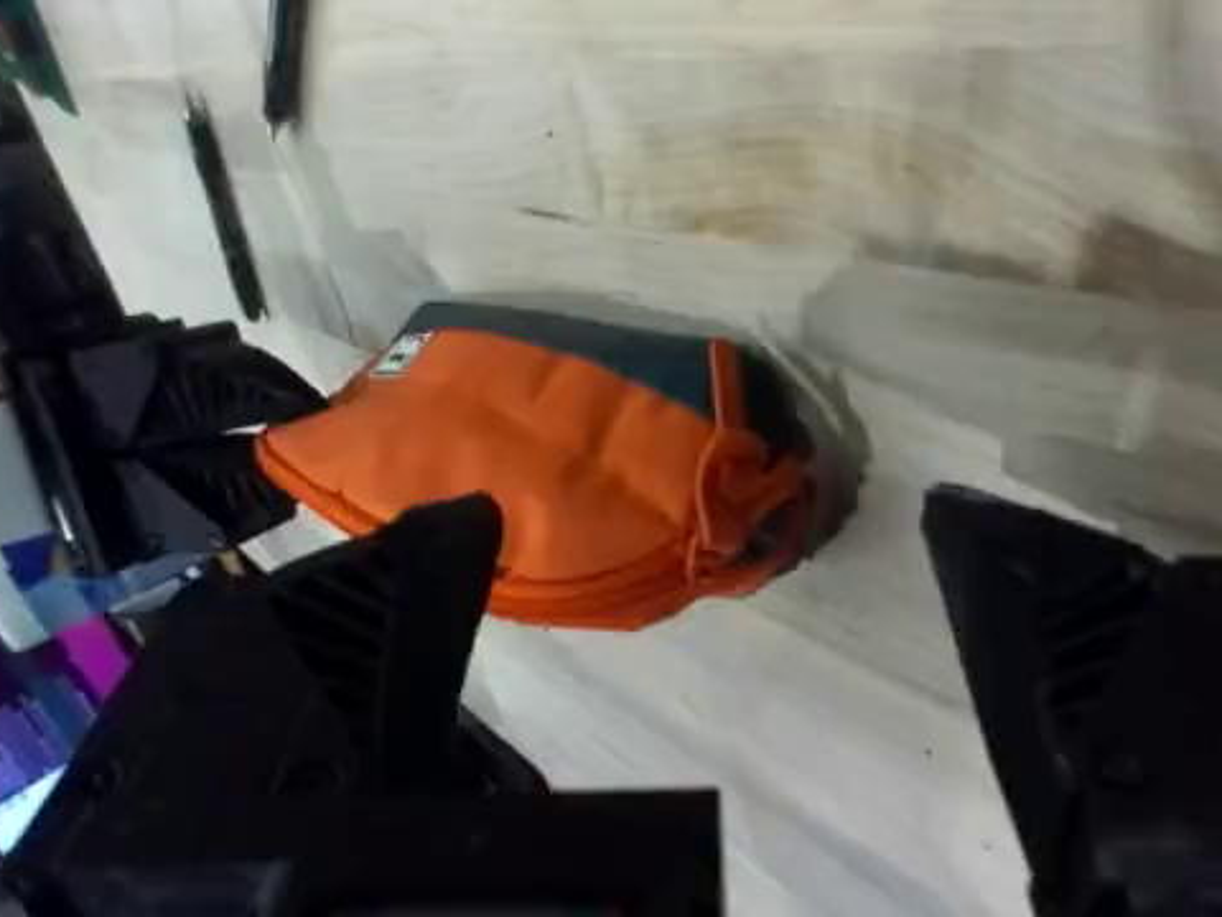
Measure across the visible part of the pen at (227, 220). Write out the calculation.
Physical size ≈ 13.4 cm
Endpoints: (190, 95), (257, 319)
Size in pixels = √((257 − 190)² + (319 − 95)²) = 234 px
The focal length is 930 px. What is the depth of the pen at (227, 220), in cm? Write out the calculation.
Depth = focal length × physical size ÷ size in pixels = 930 × 13.4 ÷ 234 = 53.3 cm
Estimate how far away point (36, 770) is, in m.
1.724
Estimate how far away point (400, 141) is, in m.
0.358
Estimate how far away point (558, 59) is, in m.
0.270
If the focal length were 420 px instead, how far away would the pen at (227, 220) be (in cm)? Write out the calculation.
Depth = focal length × physical size ÷ size in pixels = 420 × 13.4 ÷ 234 = 24.1 cm
